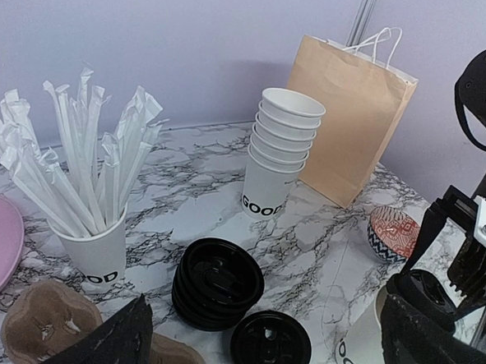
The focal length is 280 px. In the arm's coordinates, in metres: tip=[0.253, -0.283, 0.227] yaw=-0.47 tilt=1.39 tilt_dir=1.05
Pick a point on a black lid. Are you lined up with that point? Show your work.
Black lid: pixel (270, 337)
Spot straight below the gripper: below the image
Gap right in the image ~ 0.063 m
Gap up in the image ~ 0.076 m
Image right, in the arm's axes = (cos(yaw), sin(yaw)) = (cos(-0.47), sin(-0.47)) = (0.892, -0.453)
Image up, in the arm's axes = (-sin(yaw), cos(yaw)) = (0.453, 0.892)
Move = gap right * image right + gap up * image up = 0.063 * (0.892, -0.453) + 0.076 * (0.453, 0.892) = (0.091, 0.039) m
New position = tip + move = (0.253, -0.283) + (0.091, 0.039) = (0.344, -0.244) m
Distance to move = sqrt(0.091**2 + 0.039**2) = 0.099 m
Lined up (within 0.02 m)? 0.099 >= 0.02, so no
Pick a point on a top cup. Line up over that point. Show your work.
Top cup: pixel (288, 112)
Spot straight below the gripper: below the image
Gap right in the image ~ 0.036 m
Gap up in the image ~ 0.266 m
Image right, in the arm's axes = (cos(yaw), sin(yaw)) = (cos(-0.47), sin(-0.47)) = (0.892, -0.453)
Image up, in the arm's axes = (-sin(yaw), cos(yaw)) = (0.453, 0.892)
Move = gap right * image right + gap up * image up = 0.036 * (0.892, -0.453) + 0.266 * (0.453, 0.892) = (0.153, 0.221) m
New position = tip + move = (0.253, -0.283) + (0.153, 0.221) = (0.406, -0.062) m
Distance to move = sqrt(0.153**2 + 0.221**2) = 0.269 m
Lined up already (within 0.02 m)? 0.269 >= 0.02, so no
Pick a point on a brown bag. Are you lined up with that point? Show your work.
Brown bag: pixel (365, 94)
Spot straight below the gripper: below the image
Gap right in the image ~ 0.174 m
Gap up in the image ~ 0.380 m
Image right, in the arm's axes = (cos(yaw), sin(yaw)) = (cos(-0.47), sin(-0.47)) = (0.892, -0.453)
Image up, in the arm's axes = (-sin(yaw), cos(yaw)) = (0.453, 0.892)
Move = gap right * image right + gap up * image up = 0.174 * (0.892, -0.453) + 0.380 * (0.453, 0.892) = (0.327, 0.260) m
New position = tip + move = (0.253, -0.283) + (0.327, 0.260) = (0.580, -0.023) m
Distance to move = sqrt(0.327**2 + 0.260**2) = 0.418 m
Lined up (within 0.02 m)? 0.418 >= 0.02, so no
